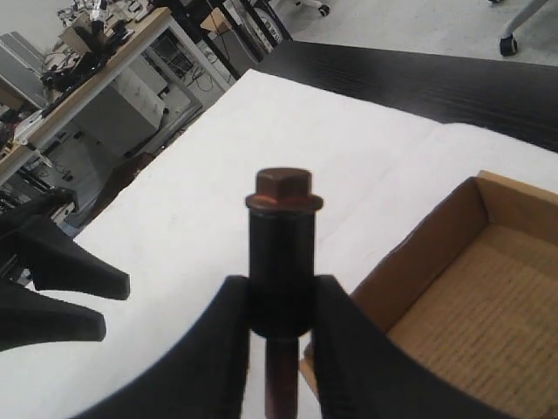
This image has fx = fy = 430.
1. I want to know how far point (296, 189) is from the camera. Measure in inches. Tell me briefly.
The range from the camera to point (296, 189) is 4.1 inches.
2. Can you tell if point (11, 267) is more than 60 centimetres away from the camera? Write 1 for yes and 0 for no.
0
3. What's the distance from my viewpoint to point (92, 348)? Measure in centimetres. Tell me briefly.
From the viewpoint of this photo, point (92, 348) is 43.8 centimetres away.
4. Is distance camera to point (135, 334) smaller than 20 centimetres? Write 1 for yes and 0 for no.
0
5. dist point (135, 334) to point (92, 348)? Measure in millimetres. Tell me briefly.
The segment joining point (135, 334) and point (92, 348) has a length of 63 millimetres.
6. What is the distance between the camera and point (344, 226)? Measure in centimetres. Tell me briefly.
The estimated depth of point (344, 226) from the camera is 33.9 centimetres.
